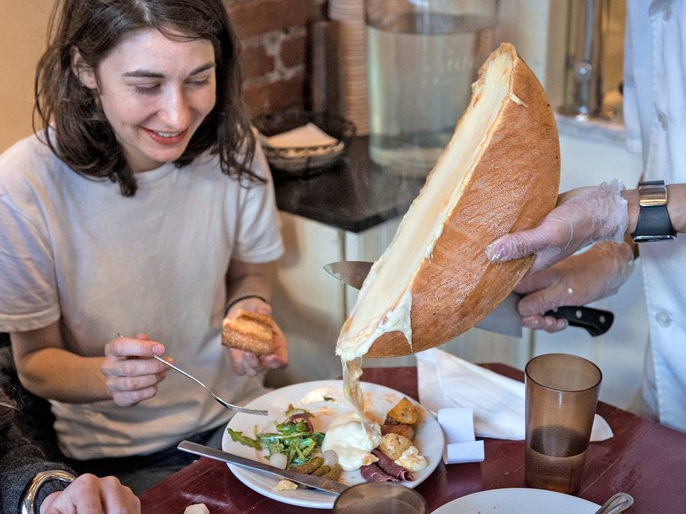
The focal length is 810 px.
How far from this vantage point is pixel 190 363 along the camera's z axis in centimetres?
166

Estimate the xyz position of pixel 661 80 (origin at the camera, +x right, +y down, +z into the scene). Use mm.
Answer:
(527, -293, 1332)

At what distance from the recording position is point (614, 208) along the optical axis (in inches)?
44.4

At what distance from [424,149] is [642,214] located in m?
1.01

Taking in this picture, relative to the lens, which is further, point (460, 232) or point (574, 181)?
point (574, 181)

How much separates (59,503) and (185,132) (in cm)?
68

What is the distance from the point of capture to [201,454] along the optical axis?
1.11m

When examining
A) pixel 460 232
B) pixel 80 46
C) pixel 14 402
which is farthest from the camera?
pixel 80 46

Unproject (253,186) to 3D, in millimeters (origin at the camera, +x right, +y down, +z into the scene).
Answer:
(-187, -148, 1695)

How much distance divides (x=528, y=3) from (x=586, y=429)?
1.47 m

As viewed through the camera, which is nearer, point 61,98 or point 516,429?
point 516,429

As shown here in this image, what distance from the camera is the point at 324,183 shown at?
2.02 metres

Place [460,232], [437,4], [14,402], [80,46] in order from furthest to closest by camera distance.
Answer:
[437,4] > [80,46] > [14,402] > [460,232]

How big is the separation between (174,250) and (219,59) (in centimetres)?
38

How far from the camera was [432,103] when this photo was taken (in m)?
2.08

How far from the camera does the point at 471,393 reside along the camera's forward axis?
50.3 inches

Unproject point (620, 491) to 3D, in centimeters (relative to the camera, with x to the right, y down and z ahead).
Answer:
(36, 31, 106)

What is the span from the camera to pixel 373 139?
214 cm

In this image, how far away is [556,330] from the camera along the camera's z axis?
132 centimetres

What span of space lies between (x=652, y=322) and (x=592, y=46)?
1.02 m

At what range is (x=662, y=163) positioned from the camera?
134 cm

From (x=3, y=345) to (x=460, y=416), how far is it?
2.77 ft

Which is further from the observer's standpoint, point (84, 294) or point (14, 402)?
point (84, 294)
